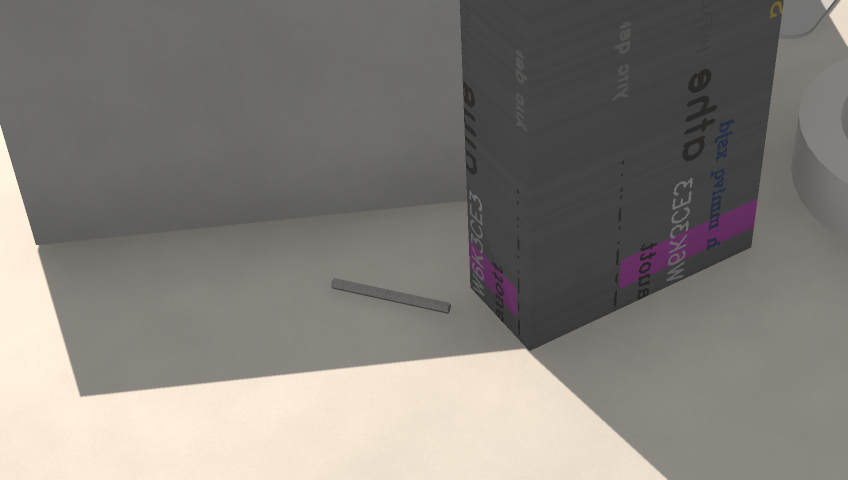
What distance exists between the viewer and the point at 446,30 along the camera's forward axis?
485mm

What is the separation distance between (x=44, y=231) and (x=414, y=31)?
15.4cm

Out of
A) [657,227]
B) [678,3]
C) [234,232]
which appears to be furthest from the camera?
[234,232]

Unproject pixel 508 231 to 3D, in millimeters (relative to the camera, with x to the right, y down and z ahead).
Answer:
(26, -3, 455)

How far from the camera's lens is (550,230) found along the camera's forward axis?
0.446 m

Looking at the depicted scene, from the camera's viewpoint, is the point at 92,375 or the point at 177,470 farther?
the point at 92,375

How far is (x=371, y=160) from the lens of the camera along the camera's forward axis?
517mm

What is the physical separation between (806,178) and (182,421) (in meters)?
0.235

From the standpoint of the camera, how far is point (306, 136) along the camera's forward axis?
0.507 m

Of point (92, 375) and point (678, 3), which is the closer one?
point (678, 3)

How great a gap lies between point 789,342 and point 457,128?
13.5 centimetres

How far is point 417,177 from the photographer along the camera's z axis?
0.524m

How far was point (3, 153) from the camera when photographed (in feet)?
1.878

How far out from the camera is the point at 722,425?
1.471ft

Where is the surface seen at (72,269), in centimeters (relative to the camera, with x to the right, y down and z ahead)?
(-12.5, 1.1, 51.8)

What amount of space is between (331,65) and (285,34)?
0.065ft

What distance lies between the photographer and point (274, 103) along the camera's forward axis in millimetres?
497

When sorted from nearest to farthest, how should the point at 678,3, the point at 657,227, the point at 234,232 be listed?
the point at 678,3, the point at 657,227, the point at 234,232

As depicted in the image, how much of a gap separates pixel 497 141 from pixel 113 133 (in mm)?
142

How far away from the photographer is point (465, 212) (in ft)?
1.744

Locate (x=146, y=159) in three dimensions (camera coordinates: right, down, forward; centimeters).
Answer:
(-9.7, -2.8, 50.6)

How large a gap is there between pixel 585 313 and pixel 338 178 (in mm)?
104
